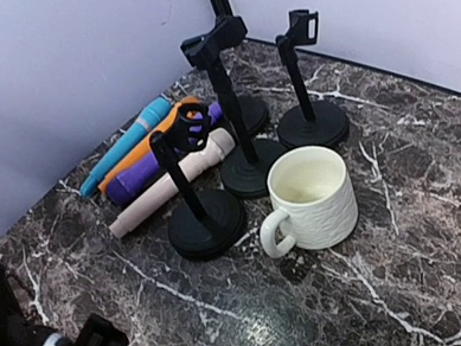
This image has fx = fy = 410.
To fit around the white mug, the fingers should spread 4 inches.
Seen from the camera, of the white mug and the beige microphone at (141, 204) the further one is the beige microphone.
